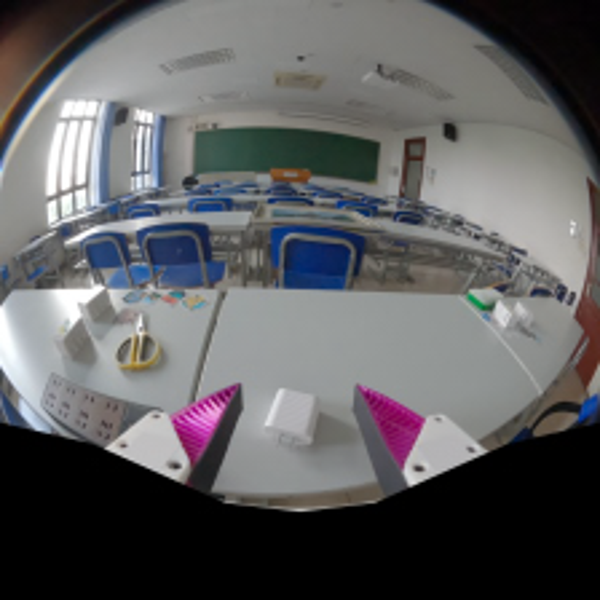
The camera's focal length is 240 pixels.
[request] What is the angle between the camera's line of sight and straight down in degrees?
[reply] About 59°
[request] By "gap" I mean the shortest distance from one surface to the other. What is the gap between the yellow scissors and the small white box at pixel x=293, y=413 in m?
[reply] About 0.183 meters
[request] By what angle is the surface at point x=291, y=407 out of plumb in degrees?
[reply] About 83°
